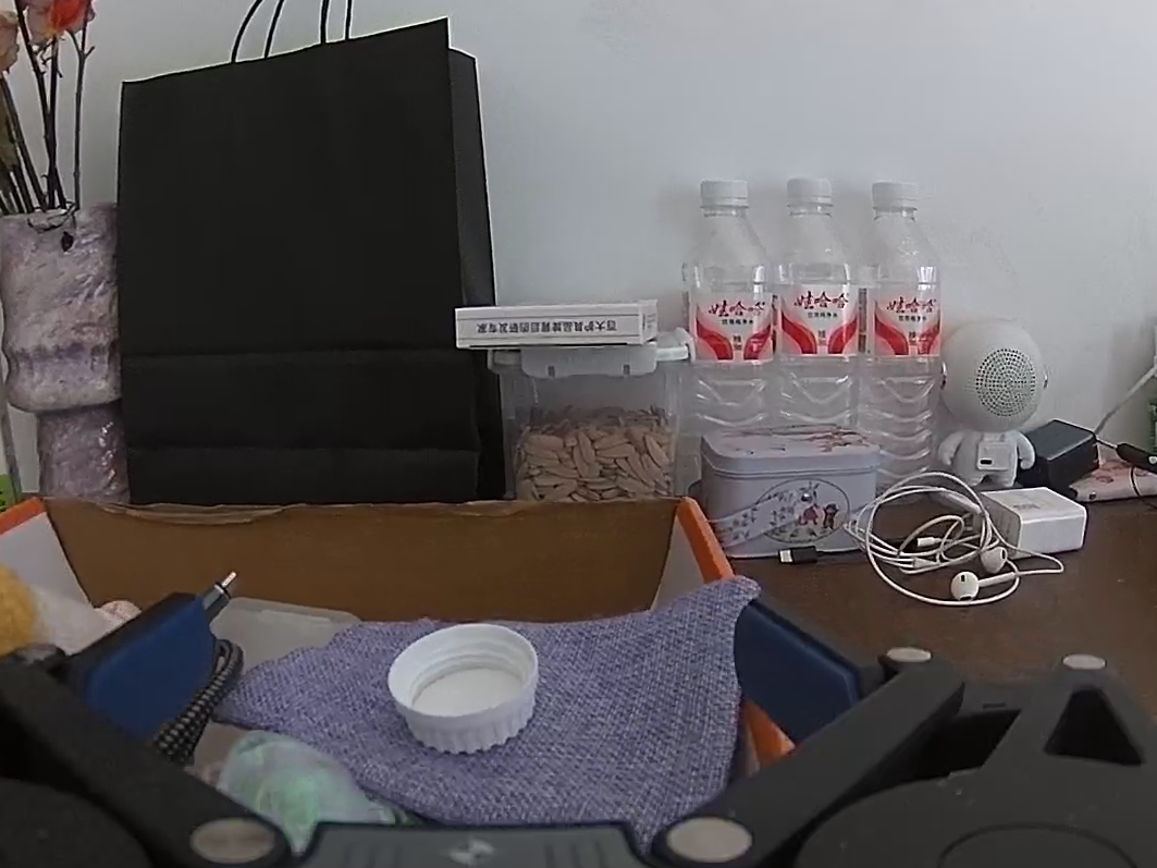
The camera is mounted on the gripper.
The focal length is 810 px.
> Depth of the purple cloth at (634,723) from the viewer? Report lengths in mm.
I'd estimate 198 mm.
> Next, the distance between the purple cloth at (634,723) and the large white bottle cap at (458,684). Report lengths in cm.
Estimated: 4.9 cm.
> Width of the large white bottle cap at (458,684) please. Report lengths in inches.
Around 1.5 in across.
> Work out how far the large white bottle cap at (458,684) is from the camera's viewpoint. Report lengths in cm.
Close to 21.5 cm.
